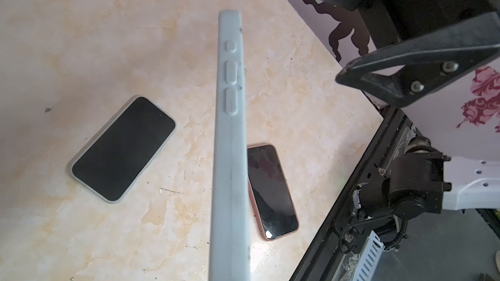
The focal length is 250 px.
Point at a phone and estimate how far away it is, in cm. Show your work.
Pixel: (108, 167)
Edges: (90, 189), (156, 105)
Apparent size = √((156 - 90)² + (189 - 105)²) = 107 px
Actual size ≈ 14.7 cm
Distance from the camera = focal length · actual size / apparent size = 250 · 14.7 / 107 = 34.3 cm
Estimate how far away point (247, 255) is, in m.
0.065
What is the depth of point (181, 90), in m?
0.423
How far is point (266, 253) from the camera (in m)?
0.397
